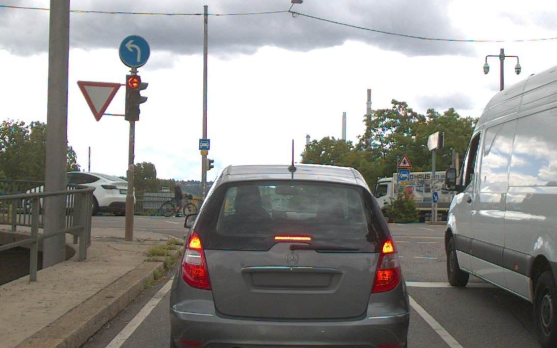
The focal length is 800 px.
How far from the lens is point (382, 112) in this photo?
74.7 metres

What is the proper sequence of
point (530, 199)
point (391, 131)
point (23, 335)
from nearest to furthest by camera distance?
point (23, 335)
point (530, 199)
point (391, 131)

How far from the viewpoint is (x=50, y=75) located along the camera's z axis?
11931mm

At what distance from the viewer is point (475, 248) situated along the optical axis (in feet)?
33.1

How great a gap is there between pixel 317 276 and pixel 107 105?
10.9 metres

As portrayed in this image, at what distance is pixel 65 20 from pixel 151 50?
3.81 meters

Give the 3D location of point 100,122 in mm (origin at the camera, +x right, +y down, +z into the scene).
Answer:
(-3466, -960, 15691)

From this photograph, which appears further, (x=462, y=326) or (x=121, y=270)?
(x=121, y=270)

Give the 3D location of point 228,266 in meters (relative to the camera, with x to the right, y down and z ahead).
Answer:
(-0.35, 0.60, 5.50)

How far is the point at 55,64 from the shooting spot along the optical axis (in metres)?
12.0

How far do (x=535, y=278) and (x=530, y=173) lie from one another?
1.03 m

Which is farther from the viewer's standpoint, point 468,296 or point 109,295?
point 468,296

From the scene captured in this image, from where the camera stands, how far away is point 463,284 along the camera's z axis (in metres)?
11.0

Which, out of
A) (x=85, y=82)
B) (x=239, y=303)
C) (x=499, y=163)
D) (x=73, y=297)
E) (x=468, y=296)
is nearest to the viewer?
(x=239, y=303)

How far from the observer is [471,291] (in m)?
10.8

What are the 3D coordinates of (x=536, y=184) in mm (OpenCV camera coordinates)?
(2542, 98, 7782)

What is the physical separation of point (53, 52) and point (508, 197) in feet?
23.2

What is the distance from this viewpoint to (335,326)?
17.6ft

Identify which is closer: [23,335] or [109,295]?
[23,335]

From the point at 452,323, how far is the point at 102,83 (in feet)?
31.1

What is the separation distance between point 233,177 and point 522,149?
3.94 m

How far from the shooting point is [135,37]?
51.8 ft

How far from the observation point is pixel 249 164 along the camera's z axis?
606 cm
